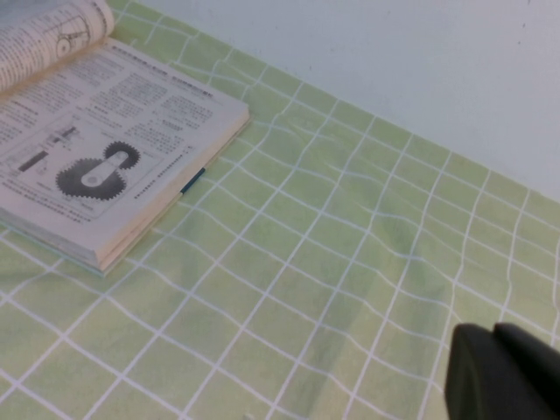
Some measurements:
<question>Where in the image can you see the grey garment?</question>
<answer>not found</answer>
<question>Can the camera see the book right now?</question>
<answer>yes</answer>
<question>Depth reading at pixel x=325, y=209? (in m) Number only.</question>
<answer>0.509</answer>
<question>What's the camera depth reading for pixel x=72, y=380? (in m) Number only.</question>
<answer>0.338</answer>
